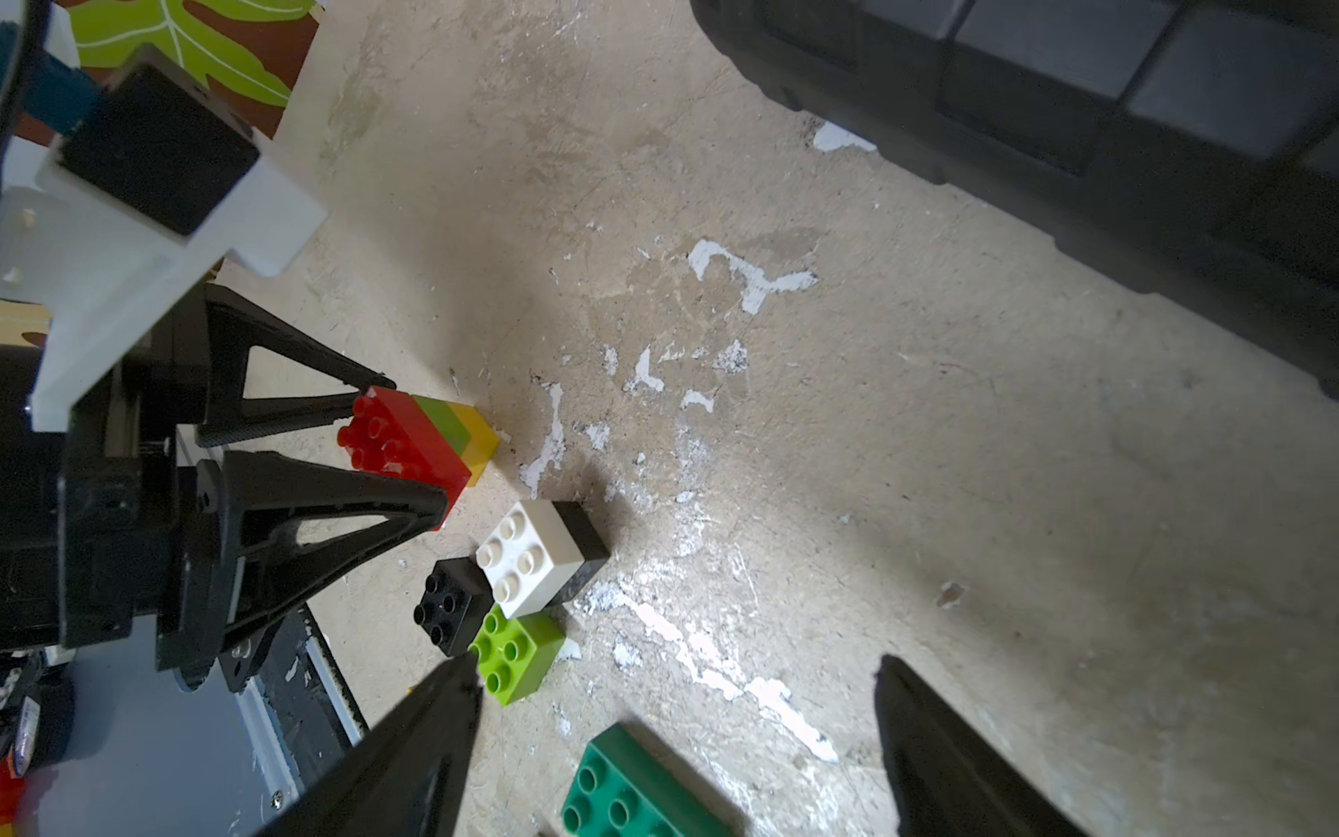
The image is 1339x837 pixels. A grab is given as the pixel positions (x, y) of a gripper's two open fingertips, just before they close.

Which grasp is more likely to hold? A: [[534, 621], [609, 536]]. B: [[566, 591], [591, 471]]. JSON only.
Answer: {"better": "A", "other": "finger_hits_object"}

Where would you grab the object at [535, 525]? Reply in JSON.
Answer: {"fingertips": [[526, 623], [585, 484]]}

